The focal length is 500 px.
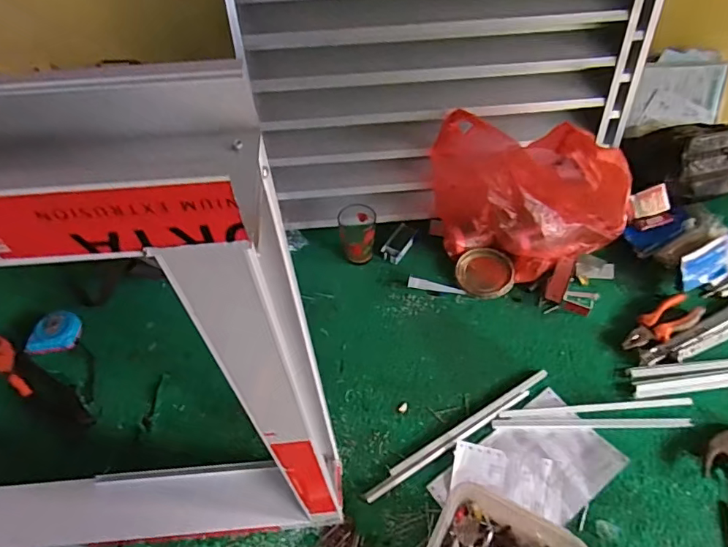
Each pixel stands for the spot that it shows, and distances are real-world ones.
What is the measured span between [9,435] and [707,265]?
110.5 centimetres

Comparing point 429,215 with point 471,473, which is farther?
point 429,215

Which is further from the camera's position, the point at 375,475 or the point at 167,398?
the point at 167,398

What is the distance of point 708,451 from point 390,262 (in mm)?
532

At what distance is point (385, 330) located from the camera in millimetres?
810

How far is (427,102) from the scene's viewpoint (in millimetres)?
857

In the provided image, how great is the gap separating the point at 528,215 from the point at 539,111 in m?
0.192

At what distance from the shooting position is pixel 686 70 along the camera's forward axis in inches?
38.68

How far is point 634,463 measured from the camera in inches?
26.35

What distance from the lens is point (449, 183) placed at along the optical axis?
0.833m

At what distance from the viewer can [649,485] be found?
2.143 ft

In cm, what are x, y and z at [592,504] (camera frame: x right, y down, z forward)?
(29.2, 29.5, 63.8)

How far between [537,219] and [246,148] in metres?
0.661

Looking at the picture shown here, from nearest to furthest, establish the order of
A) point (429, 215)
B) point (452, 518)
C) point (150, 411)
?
point (452, 518) < point (150, 411) < point (429, 215)

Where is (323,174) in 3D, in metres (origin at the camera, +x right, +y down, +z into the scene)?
(-0.073, -0.177, 0.894)

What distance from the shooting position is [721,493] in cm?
63.9

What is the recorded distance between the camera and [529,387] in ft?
2.411

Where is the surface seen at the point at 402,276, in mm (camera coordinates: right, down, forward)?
(67, 6, 870)

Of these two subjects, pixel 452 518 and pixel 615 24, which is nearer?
pixel 452 518

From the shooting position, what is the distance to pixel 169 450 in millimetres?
712

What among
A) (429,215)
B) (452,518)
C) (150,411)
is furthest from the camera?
(429,215)

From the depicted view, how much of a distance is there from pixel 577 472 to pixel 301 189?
2.018ft

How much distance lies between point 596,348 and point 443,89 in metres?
0.487
